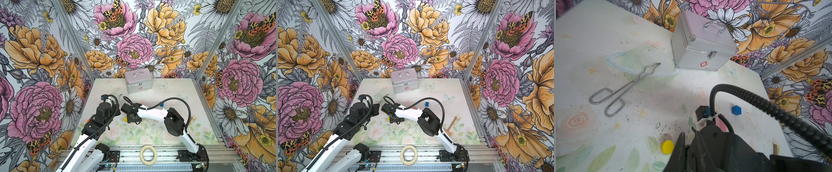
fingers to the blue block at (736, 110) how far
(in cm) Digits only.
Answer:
41.9
